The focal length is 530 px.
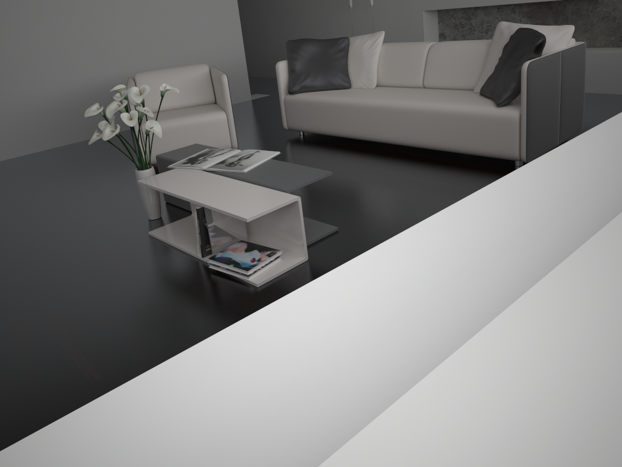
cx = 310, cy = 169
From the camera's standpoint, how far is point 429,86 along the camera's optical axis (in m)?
4.20

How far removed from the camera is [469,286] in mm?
466

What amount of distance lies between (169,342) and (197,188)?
2.82 feet

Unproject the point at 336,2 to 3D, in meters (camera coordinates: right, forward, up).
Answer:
(0.35, 7.24, 2.25)

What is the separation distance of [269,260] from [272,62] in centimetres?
662

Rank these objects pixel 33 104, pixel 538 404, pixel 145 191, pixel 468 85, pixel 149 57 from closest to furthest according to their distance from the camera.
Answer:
pixel 538 404, pixel 145 191, pixel 468 85, pixel 33 104, pixel 149 57

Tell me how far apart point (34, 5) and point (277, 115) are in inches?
101

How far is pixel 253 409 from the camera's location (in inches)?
13.8

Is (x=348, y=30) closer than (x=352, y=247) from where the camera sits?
No

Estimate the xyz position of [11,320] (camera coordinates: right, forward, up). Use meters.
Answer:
(-1.24, 2.22, -0.63)

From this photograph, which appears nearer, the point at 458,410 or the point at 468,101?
the point at 458,410

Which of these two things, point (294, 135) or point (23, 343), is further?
point (294, 135)

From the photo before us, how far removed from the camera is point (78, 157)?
4884mm

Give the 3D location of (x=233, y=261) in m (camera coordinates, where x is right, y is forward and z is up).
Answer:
(-0.35, 2.40, -0.41)

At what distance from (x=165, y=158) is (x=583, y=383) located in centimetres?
317

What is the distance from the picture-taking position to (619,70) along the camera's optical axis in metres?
4.86

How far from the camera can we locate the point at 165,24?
5.98 m

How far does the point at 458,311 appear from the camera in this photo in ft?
1.42

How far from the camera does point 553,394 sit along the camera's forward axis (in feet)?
0.83

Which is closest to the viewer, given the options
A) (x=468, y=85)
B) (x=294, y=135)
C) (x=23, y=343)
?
(x=23, y=343)

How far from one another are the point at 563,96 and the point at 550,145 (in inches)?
12.9

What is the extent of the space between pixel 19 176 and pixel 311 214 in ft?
9.49

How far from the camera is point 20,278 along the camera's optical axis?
102 inches
